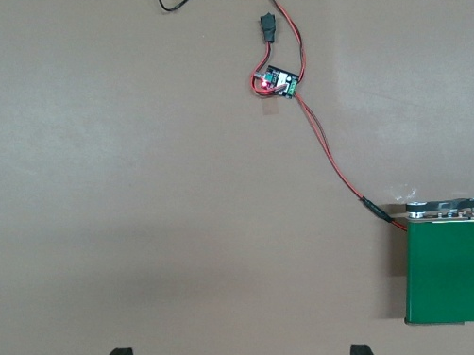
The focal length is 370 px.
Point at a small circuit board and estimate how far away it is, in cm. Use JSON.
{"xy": [276, 77], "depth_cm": 54.0}
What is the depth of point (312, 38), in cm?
53.8
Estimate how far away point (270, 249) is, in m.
0.59
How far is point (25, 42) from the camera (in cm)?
54.9
